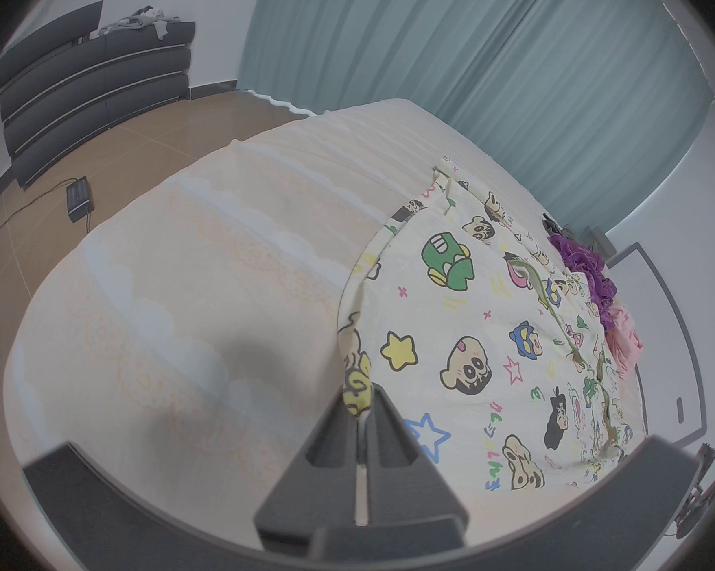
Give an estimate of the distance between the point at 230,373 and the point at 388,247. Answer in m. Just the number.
0.12
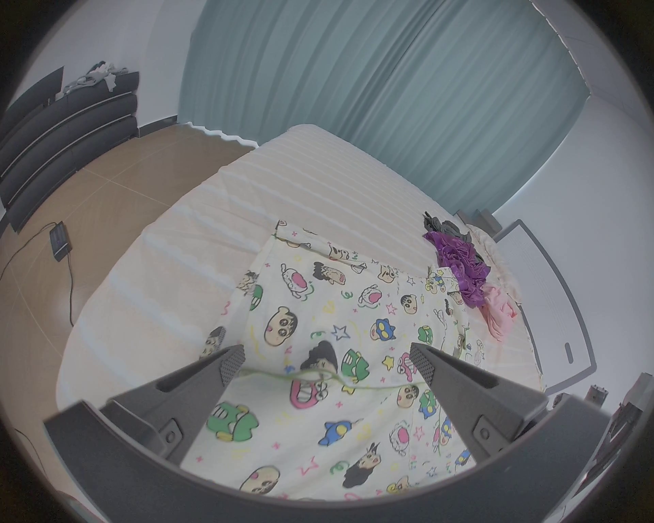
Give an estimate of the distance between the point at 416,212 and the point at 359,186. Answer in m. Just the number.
0.32
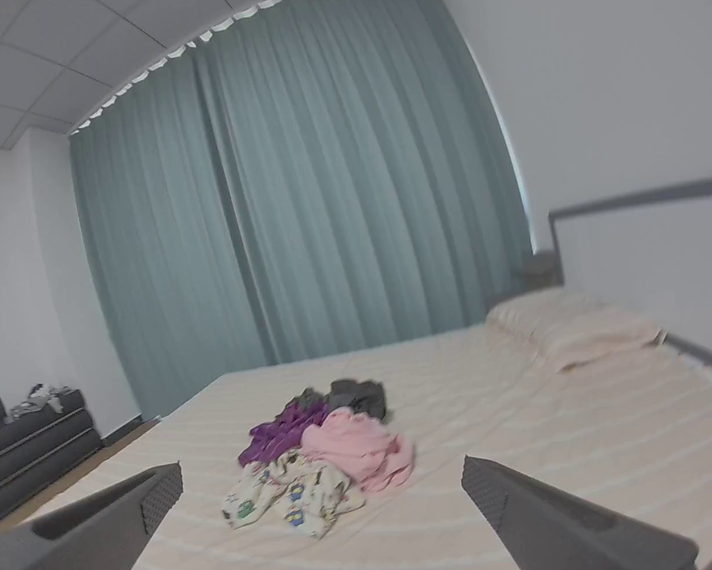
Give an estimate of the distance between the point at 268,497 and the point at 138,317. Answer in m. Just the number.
2.21
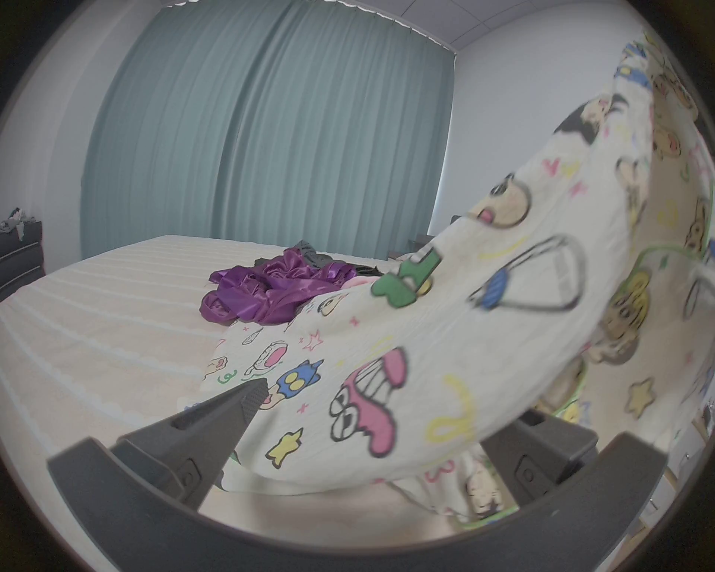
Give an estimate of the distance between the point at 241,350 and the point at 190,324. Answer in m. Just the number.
0.11
